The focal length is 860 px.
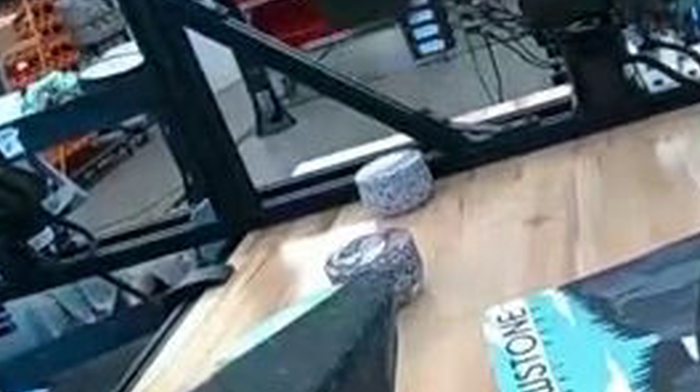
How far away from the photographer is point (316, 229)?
2.569 feet

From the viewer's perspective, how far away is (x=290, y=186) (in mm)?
870

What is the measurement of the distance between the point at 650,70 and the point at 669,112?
0.042 meters

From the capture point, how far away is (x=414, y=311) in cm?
55.3

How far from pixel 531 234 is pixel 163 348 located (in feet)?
0.935

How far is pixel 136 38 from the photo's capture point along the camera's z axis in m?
0.785

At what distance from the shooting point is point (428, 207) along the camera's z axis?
714 mm

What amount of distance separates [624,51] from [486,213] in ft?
0.660

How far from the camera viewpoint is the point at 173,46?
0.787 m

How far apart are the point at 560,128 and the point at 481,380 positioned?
342 mm

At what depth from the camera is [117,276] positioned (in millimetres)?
951

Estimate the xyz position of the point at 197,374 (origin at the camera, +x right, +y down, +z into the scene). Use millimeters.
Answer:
(-98, 118, 596)

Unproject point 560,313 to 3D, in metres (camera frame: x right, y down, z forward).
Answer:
(0.107, 0.059, 0.424)

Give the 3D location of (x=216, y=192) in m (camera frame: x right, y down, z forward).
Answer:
(-0.123, -0.005, 0.841)

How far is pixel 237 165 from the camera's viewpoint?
840mm

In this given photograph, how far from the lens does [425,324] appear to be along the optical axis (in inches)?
20.80

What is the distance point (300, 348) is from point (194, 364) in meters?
0.552
